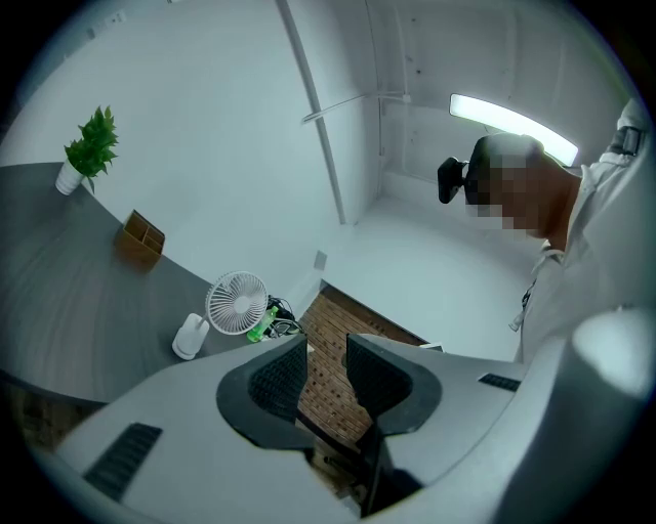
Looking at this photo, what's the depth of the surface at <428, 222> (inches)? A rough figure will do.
about 78 in
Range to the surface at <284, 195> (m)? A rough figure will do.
about 1.12 m
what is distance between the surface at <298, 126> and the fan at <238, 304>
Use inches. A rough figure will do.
about 48 in
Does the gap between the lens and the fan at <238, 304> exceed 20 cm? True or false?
true
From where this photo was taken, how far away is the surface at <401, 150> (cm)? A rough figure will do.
about 175 cm
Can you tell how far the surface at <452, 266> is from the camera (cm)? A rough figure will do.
about 162 cm
